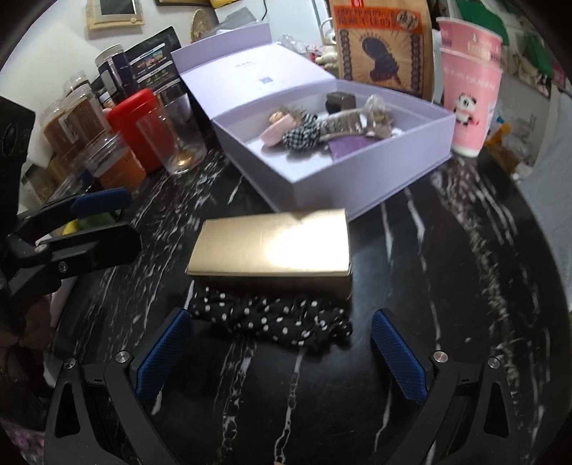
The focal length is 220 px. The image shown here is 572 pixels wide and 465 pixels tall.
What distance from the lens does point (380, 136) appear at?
0.20 meters

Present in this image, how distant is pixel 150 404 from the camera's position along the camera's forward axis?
11.0 centimetres

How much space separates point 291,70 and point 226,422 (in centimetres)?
45.3

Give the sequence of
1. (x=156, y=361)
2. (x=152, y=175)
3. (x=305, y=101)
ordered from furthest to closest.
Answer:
(x=152, y=175)
(x=305, y=101)
(x=156, y=361)

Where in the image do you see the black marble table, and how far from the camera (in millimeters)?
(447,272), 124 millimeters

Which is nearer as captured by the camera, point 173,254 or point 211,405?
point 211,405

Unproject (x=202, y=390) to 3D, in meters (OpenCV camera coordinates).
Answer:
(-0.052, 0.096, 0.115)

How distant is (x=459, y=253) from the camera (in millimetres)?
129

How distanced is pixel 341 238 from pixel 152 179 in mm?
352

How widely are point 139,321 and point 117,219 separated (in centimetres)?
20.3

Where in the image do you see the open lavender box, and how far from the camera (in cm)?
(361, 190), 15.4 cm

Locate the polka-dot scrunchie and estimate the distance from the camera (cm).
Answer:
(275,320), 11.7 cm

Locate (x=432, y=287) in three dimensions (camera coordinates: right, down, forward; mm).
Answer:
(102, 29, 121)

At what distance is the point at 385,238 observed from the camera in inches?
6.09

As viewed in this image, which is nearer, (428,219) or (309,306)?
(309,306)

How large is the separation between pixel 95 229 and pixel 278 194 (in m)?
0.12

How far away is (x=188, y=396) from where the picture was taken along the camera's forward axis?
112mm

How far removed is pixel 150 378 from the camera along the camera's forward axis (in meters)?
0.06

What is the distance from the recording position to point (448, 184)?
6.76 inches

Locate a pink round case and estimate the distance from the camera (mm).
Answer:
[277,131], 238 mm

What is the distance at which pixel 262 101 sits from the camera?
27.1 centimetres
